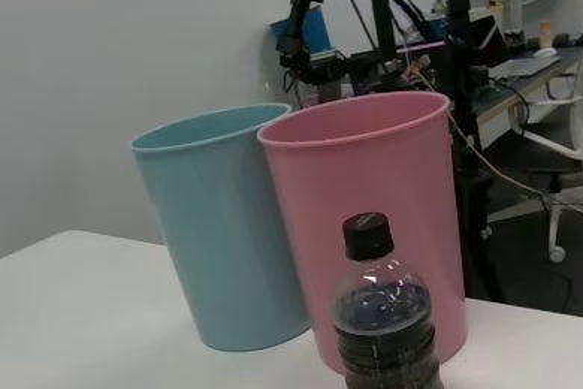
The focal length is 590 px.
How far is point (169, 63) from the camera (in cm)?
185.9
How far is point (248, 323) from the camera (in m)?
0.593
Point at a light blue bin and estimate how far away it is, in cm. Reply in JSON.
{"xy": [213, 193], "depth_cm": 53.2}
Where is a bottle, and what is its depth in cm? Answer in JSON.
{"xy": [381, 319], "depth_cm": 37.4}
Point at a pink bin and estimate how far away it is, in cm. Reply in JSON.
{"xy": [399, 156], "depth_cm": 43.9}
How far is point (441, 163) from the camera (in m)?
0.473
